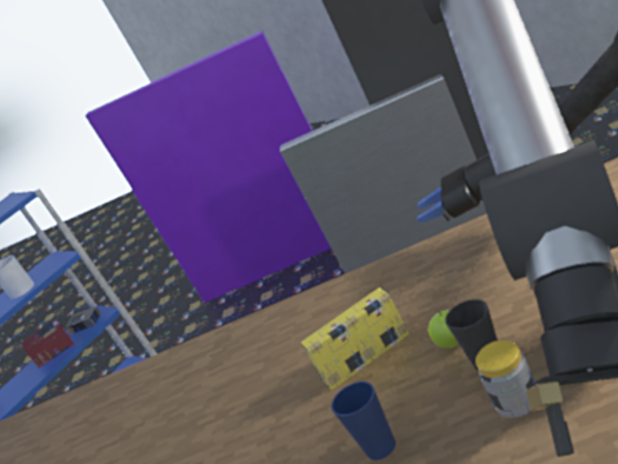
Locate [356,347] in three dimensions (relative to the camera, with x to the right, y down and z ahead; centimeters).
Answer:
(8.1, 19.4, 136.7)

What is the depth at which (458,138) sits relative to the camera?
2.727 m

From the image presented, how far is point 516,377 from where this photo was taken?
3.549ft

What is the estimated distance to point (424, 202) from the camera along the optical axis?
149.6 centimetres

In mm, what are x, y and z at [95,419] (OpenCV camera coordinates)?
(-417, 369, 1651)

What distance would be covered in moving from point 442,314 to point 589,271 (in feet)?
1.979

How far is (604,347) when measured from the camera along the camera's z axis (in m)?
0.699

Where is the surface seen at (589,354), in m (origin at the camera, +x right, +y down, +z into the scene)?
(0.246, 0.107, 0.693)

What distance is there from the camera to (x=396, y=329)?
1.389 m

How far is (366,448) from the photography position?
1.167m

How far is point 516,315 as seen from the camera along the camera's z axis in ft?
4.289

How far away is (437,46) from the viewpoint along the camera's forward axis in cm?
277.3

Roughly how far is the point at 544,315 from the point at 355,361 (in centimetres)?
67.4

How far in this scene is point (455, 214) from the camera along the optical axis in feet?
4.661
